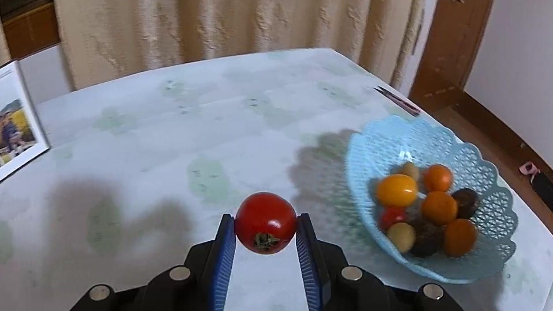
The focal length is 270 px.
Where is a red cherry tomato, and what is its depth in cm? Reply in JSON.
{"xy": [264, 222], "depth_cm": 11.3}
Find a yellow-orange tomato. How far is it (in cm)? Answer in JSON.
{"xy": [396, 191], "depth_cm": 24.9}
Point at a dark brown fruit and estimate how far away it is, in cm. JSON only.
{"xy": [468, 199], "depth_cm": 23.9}
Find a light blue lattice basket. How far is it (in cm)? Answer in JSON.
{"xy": [392, 141], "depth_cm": 30.6}
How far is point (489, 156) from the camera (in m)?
1.587
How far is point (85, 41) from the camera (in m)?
0.513
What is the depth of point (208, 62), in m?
0.470
